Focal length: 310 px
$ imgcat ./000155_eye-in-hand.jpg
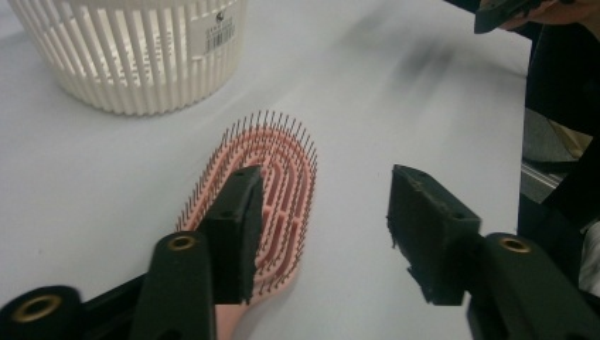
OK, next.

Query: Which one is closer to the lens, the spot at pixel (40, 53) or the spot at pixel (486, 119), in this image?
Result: spot at pixel (40, 53)
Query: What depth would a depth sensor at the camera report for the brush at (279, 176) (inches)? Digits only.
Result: 8.1
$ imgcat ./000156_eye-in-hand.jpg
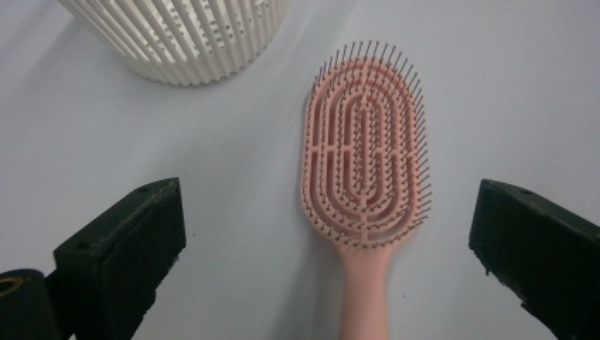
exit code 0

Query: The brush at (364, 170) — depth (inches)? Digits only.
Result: 7.1
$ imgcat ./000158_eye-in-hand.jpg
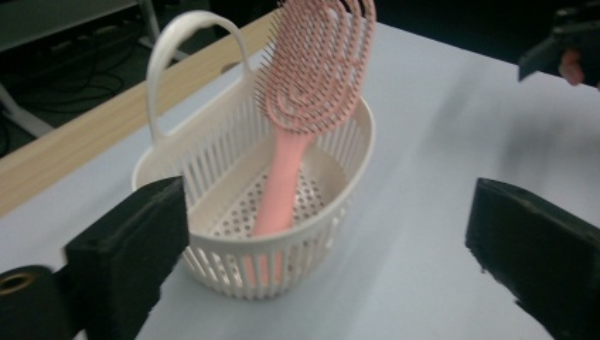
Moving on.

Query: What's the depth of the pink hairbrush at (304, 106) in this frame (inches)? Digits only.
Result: 8.8
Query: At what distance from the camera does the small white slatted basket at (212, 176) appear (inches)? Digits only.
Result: 9.5
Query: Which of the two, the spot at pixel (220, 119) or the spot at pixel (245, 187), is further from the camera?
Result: spot at pixel (245, 187)
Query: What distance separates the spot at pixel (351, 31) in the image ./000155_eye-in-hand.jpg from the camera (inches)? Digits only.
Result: 15.1
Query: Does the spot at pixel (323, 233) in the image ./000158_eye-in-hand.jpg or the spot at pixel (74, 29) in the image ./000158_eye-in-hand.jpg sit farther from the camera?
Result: spot at pixel (74, 29) in the image ./000158_eye-in-hand.jpg
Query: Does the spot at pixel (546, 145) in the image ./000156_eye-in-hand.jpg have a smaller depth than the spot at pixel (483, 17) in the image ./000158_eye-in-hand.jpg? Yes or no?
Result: Yes.
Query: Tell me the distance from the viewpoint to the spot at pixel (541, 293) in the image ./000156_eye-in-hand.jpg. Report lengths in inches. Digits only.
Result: 2.7
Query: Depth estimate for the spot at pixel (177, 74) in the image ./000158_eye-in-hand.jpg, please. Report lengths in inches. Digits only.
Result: 17.1
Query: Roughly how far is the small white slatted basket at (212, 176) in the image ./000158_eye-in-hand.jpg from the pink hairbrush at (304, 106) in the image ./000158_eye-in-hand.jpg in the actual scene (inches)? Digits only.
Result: 3.5
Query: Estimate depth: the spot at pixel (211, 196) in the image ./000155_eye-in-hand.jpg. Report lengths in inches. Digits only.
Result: 7.5
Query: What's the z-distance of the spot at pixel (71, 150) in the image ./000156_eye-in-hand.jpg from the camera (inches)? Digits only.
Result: 8.2
